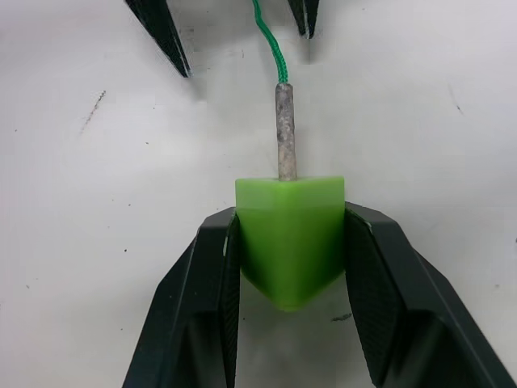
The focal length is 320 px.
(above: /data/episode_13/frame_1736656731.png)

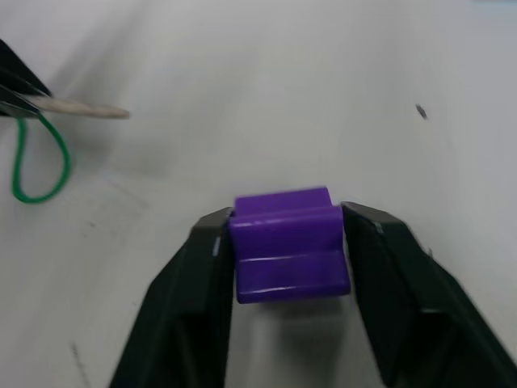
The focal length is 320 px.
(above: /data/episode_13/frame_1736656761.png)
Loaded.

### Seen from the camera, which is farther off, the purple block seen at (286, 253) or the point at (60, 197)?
The farther one is the point at (60, 197).

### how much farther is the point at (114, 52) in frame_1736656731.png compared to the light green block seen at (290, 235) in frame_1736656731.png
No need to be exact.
Something like 5 cm.

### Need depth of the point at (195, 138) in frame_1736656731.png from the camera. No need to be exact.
11 cm.

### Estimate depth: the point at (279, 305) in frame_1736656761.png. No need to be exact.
It's roughly 10 cm from the lens.

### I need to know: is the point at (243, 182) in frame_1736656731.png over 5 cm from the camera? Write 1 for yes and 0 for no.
1

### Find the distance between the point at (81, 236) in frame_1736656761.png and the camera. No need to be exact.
About 12 cm from the camera.

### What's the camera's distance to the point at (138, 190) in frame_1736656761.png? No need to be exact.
That's 13 cm.

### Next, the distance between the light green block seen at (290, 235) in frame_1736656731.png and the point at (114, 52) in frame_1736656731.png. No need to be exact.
Estimated: 10 cm.

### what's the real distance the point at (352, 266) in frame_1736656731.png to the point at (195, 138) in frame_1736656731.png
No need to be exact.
It's about 6 cm.

